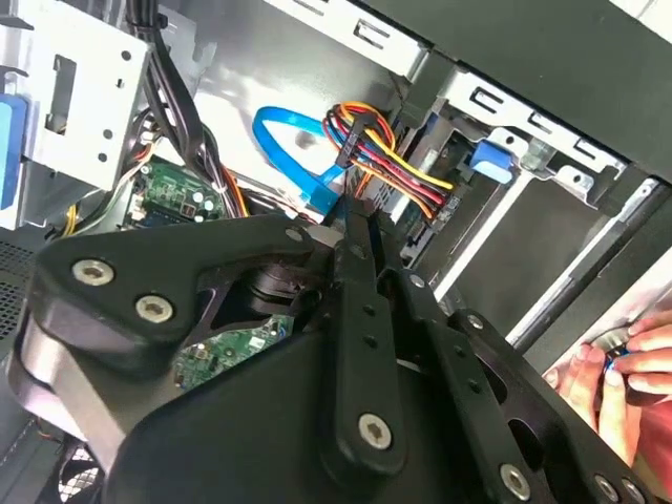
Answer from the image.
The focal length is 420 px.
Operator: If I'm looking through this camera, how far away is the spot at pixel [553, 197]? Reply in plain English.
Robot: From the lens, the spot at pixel [553, 197] is about 24 cm away.
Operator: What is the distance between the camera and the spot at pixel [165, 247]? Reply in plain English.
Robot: Looking through the camera, the spot at pixel [165, 247] is about 8 cm away.
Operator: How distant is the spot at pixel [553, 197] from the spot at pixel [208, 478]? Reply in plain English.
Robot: distance from the spot at pixel [208, 478] to the spot at pixel [553, 197] is roughly 24 cm
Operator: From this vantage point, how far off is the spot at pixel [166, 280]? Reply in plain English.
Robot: The depth of the spot at pixel [166, 280] is 8 cm.
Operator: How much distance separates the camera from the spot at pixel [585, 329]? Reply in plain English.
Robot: From the viewpoint of this photo, the spot at pixel [585, 329] is 19 cm away.
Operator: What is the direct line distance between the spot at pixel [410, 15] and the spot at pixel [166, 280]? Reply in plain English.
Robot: The spot at pixel [410, 15] and the spot at pixel [166, 280] sit about 11 cm from each other.
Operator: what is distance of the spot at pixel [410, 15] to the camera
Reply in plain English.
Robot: The spot at pixel [410, 15] lies at roughly 13 cm from the camera.
